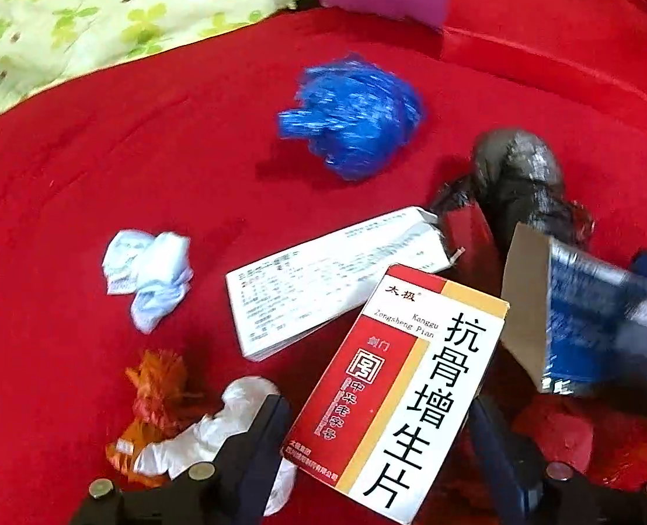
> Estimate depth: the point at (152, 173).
approx. 29.0cm
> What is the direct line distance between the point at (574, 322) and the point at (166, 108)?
approx. 42.2cm
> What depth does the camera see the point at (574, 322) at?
approx. 10.1cm
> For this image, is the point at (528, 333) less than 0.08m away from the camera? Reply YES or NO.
NO
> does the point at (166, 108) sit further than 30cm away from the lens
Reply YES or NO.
YES
